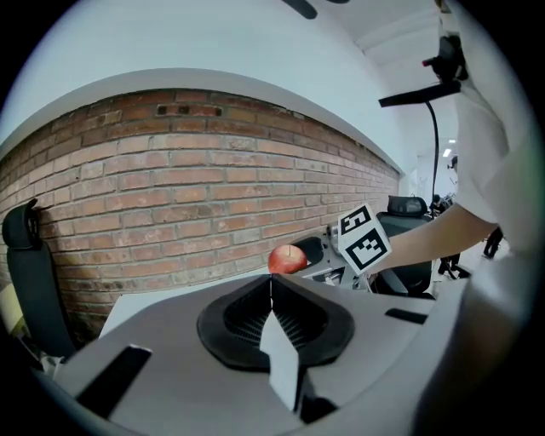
Which one is deeper in the image, the spot at 231,134 or the spot at 292,321? -> the spot at 231,134
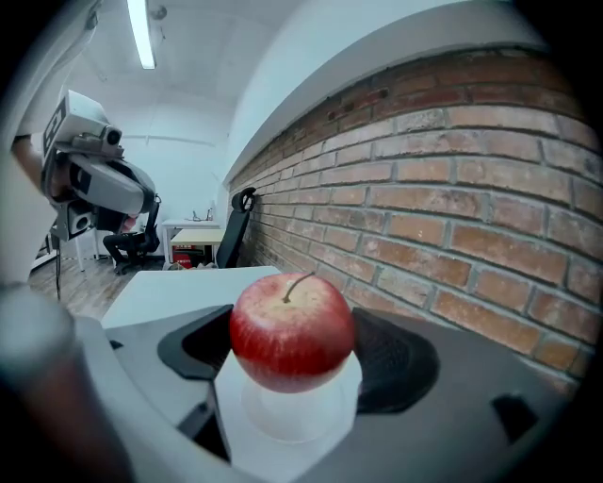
Which one is deeper in the image, the spot at 217,187 or the spot at 307,184? -> the spot at 217,187
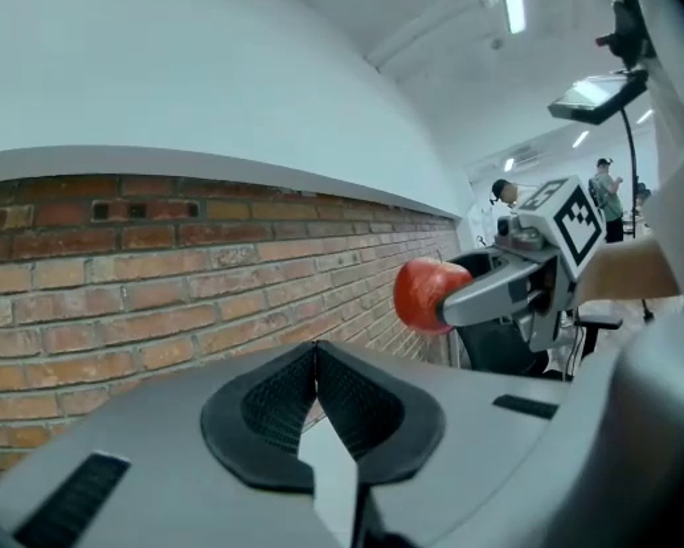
Which one is deeper in the image, the spot at 187,340 or the spot at 285,310? -> the spot at 285,310
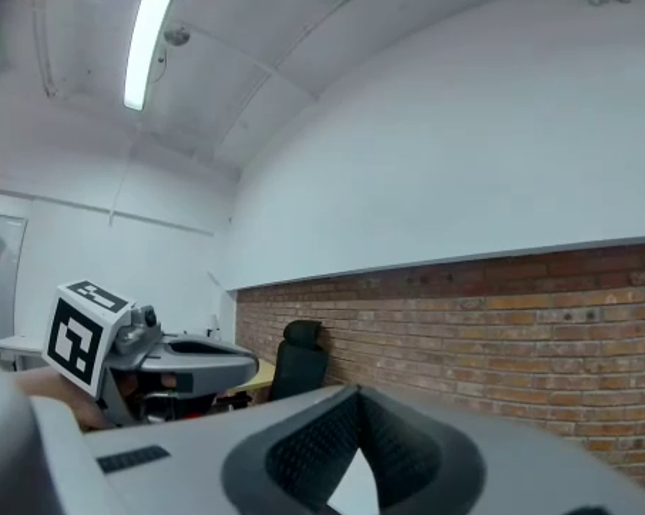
Which one is deeper in the image, the spot at 375,147 or the spot at 258,155? -> the spot at 258,155
